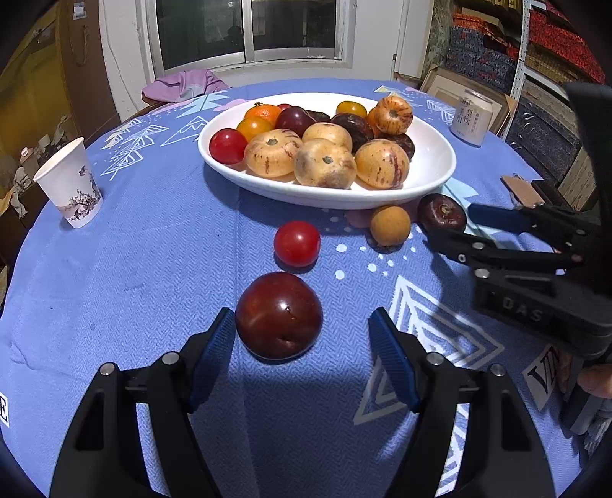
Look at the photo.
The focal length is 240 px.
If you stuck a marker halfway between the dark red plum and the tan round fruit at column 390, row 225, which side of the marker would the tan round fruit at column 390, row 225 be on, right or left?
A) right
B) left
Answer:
A) right
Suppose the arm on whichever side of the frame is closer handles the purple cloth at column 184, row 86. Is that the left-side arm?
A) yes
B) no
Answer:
A) yes
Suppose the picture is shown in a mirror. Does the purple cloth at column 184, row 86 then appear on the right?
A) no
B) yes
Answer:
B) yes
